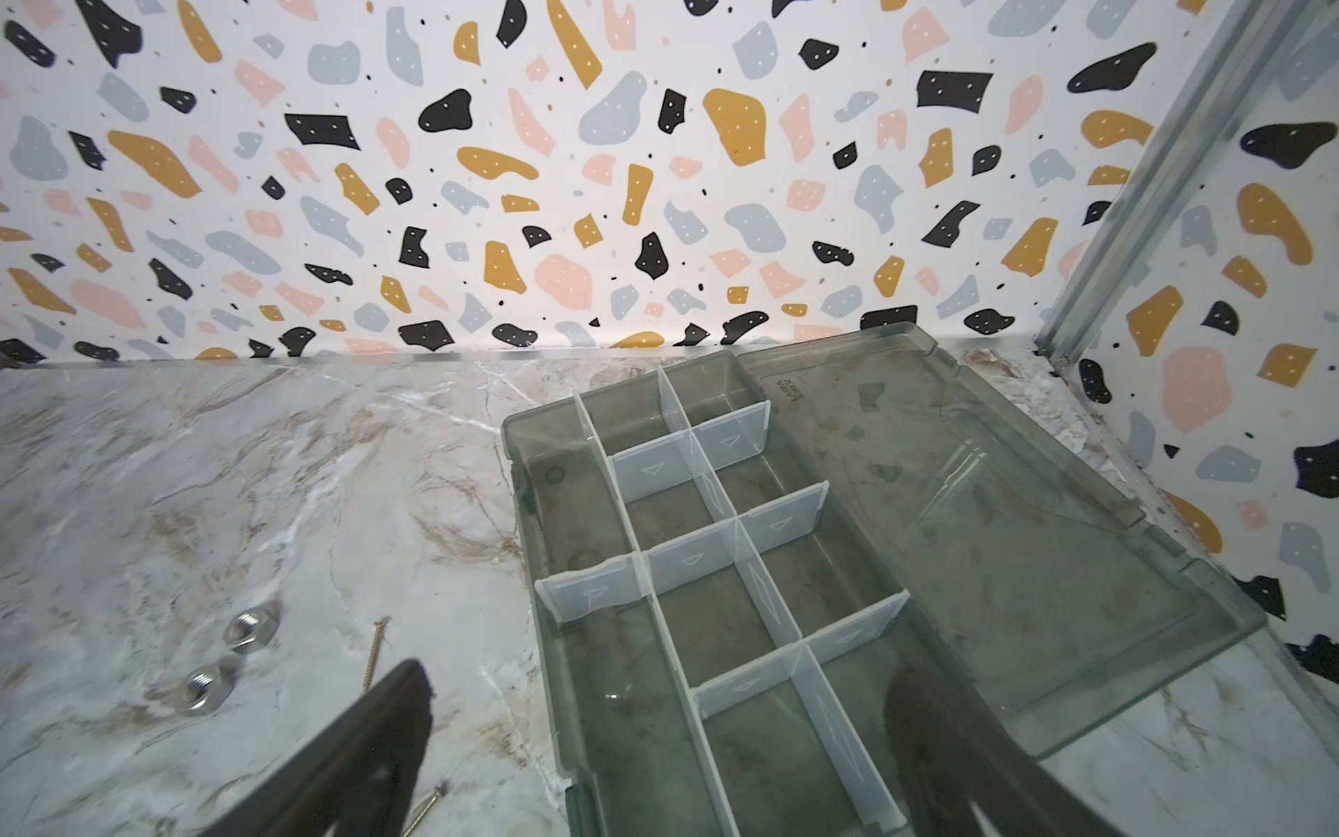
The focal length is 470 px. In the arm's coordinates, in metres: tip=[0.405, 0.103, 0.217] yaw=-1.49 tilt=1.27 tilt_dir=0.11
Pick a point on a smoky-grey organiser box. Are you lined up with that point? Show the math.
Smoky-grey organiser box: pixel (724, 616)
Spot straight below the gripper: below the image
Offset right in the image ≈ 0.027 m
Offset up in the image ≈ 0.101 m
Image right, in the arm's axes = (cos(yaw), sin(yaw)) = (cos(-1.49), sin(-1.49)) = (0.081, -0.997)
Image up, in the arm's axes = (-sin(yaw), cos(yaw)) = (0.997, 0.081)
Move = offset right × image right + offset up × image up = 0.027 × (0.081, -0.997) + 0.101 × (0.997, 0.081) = (0.103, -0.019) m
New position = tip + move = (0.405, 0.103) + (0.103, -0.019) = (0.508, 0.084) m
Distance to move = √(0.103² + (-0.019)²) = 0.105 m
Lined up (within 0.02 m)? 0.105 ≥ 0.02, so no
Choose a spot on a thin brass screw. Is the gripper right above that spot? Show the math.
Thin brass screw: pixel (375, 653)
Spot straight below the gripper: below the image
Offset right in the image ≈ -0.197 m
Offset up in the image ≈ 0.087 m
Image right, in the arm's axes = (cos(yaw), sin(yaw)) = (cos(-1.49), sin(-1.49)) = (0.081, -0.997)
Image up, in the arm's axes = (-sin(yaw), cos(yaw)) = (0.997, 0.081)
Move = offset right × image right + offset up × image up = -0.197 × (0.081, -0.997) + 0.087 × (0.997, 0.081) = (0.071, 0.203) m
New position = tip + move = (0.405, 0.103) + (0.071, 0.203) = (0.476, 0.306) m
Distance to move = √(0.071² + 0.203²) = 0.215 m
Lined up (within 0.02 m)? 0.215 ≥ 0.02, so no
